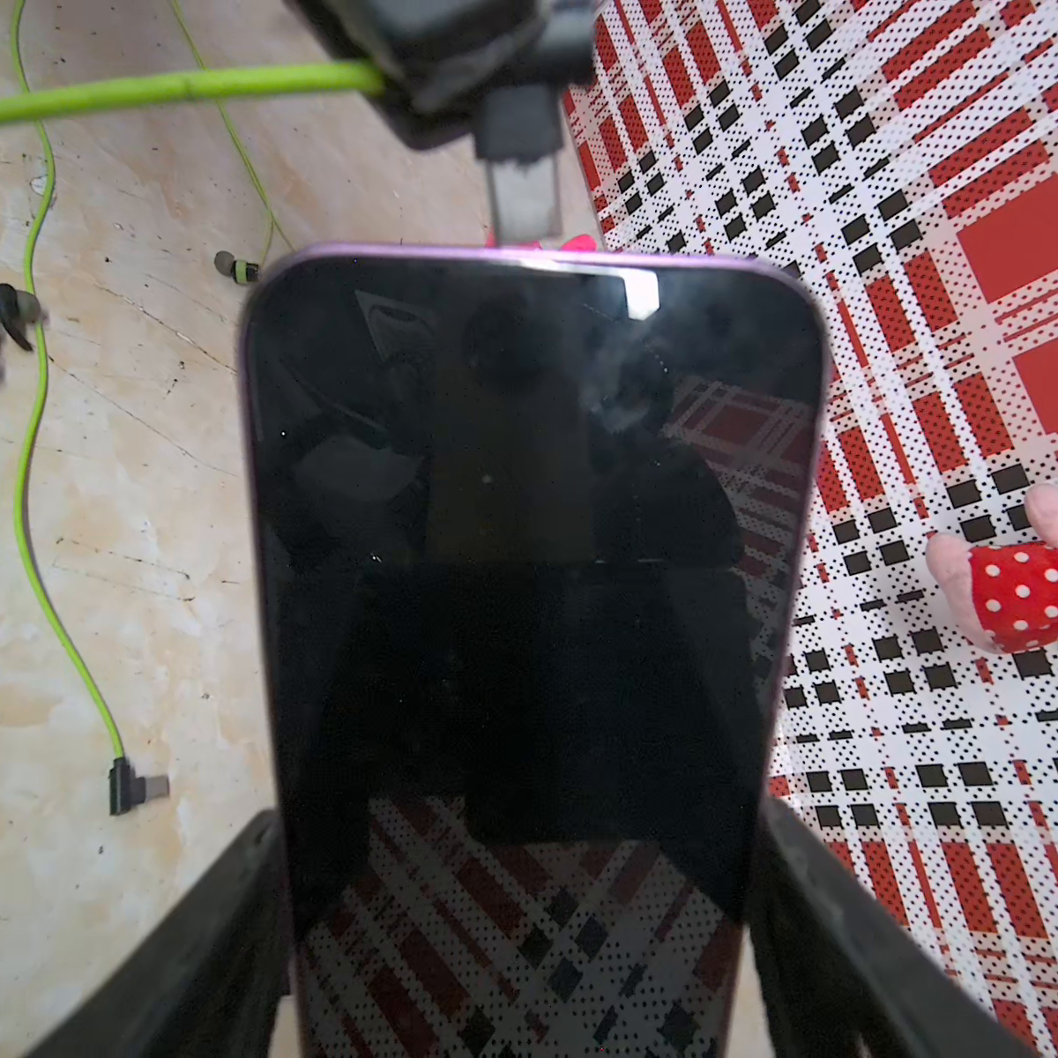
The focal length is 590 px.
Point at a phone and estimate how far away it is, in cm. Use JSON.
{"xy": [532, 431], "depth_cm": 7.4}
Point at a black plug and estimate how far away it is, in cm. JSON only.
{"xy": [131, 787], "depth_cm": 24.5}
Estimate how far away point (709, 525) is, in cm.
7.8
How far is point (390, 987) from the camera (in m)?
0.09
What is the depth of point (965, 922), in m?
0.52
